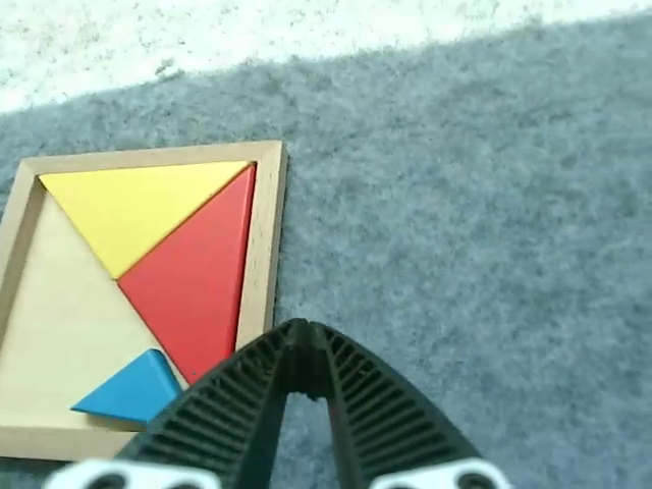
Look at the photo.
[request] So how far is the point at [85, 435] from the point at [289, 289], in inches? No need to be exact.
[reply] 3in.
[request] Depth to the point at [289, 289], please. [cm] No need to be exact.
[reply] 17cm.
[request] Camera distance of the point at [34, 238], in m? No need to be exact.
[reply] 0.20m.
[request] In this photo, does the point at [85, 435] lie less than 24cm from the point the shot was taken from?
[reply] Yes.
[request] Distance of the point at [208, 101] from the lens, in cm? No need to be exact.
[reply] 21cm.
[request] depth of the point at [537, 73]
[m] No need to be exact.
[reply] 0.18m.
